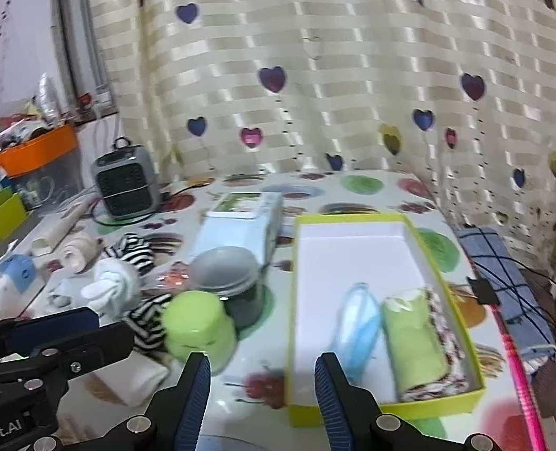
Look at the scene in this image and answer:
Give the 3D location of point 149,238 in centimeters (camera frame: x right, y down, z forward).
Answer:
(-20.6, 1.7, 49.5)

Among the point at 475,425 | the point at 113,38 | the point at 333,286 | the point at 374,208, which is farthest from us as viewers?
the point at 113,38

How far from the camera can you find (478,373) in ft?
0.625

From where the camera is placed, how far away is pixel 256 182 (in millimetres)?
667

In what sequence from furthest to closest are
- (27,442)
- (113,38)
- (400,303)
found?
(113,38) > (400,303) > (27,442)

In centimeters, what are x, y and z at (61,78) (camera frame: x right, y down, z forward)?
(-59.7, -45.4, 70.6)

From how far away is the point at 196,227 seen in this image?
0.509 meters

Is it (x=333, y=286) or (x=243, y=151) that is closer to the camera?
(x=333, y=286)

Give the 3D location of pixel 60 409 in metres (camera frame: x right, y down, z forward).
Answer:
(-0.205, 0.164, 0.214)

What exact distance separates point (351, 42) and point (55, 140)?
0.748 metres

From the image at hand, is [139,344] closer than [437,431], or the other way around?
[437,431]

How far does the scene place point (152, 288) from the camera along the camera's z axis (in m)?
0.327

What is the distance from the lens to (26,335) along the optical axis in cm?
12.4

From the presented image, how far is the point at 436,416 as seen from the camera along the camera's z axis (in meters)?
0.192

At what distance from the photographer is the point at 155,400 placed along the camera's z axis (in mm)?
80

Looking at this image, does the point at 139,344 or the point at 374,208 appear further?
the point at 374,208

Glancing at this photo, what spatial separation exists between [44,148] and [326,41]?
705 mm

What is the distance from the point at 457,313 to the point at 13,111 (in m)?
1.065

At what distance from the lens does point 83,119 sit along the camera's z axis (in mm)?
757

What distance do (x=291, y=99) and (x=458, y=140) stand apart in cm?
38.9

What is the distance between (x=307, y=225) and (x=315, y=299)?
0.128 meters

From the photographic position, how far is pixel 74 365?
0.352ft

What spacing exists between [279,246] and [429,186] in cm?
41.5
